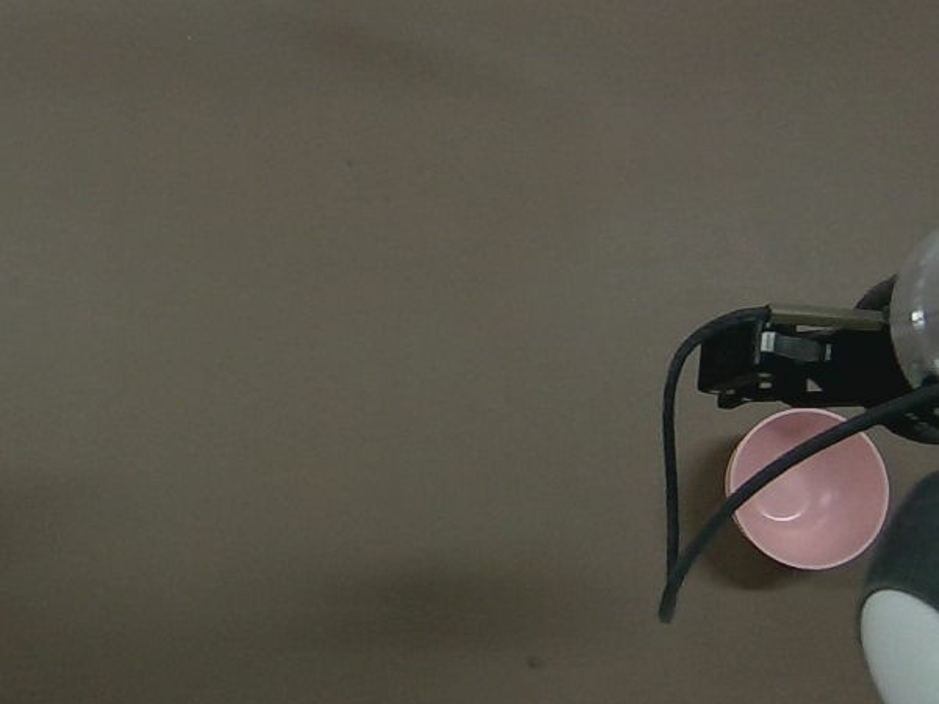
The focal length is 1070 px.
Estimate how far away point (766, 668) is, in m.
0.85
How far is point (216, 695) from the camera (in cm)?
84.5
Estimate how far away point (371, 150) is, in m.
0.91
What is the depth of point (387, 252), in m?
0.90
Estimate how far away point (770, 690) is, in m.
0.85
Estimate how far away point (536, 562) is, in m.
0.86
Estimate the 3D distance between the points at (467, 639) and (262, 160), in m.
0.43
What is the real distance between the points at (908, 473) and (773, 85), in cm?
34.4
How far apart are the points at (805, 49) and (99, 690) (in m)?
0.80
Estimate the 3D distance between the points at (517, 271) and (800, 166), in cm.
25.6
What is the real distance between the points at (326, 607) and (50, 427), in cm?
26.5
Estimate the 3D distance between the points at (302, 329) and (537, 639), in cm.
31.3
